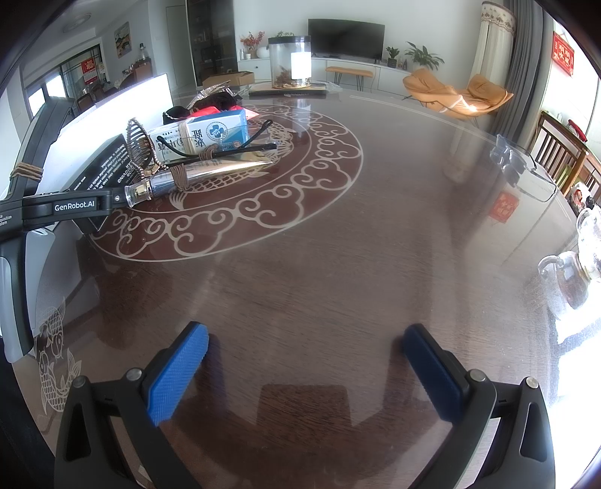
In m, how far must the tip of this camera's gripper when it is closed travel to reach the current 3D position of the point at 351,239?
0.063

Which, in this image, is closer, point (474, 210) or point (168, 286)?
point (168, 286)

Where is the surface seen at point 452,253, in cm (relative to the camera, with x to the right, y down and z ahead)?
(11.1, -0.4, 14.8)

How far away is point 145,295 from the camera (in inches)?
4.99

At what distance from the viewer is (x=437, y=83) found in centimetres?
130.2

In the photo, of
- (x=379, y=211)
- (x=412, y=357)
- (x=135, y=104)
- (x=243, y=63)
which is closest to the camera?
(x=412, y=357)

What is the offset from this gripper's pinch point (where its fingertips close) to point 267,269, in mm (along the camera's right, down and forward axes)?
(-24, -30, 11)

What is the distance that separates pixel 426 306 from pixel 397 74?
9.171ft

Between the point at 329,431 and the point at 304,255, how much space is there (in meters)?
0.103

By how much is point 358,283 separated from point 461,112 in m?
1.921

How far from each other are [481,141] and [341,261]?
1.406ft

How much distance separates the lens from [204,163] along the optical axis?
18.7 centimetres

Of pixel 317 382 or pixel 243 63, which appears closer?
pixel 317 382

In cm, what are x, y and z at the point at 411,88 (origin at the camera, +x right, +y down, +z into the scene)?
(86.4, -136.8, 133.7)

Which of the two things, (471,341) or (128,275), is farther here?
(128,275)

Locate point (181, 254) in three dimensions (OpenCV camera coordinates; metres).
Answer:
(-0.086, -0.003, 0.146)

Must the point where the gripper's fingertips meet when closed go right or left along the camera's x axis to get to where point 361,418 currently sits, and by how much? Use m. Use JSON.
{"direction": "right", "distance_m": 0.026}

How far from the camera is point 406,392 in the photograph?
9.6cm

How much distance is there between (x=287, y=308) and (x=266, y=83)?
53.3 cm

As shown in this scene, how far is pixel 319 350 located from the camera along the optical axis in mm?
111

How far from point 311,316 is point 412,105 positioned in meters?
0.507

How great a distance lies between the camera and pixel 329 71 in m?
1.870

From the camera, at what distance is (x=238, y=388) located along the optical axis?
9.9 cm

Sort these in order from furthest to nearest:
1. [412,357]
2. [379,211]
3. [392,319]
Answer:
[379,211] → [392,319] → [412,357]

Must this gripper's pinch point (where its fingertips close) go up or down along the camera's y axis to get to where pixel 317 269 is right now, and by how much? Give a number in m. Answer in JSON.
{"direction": "up", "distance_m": 0.030}

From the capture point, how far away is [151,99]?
0.862 ft

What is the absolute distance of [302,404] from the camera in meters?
0.095
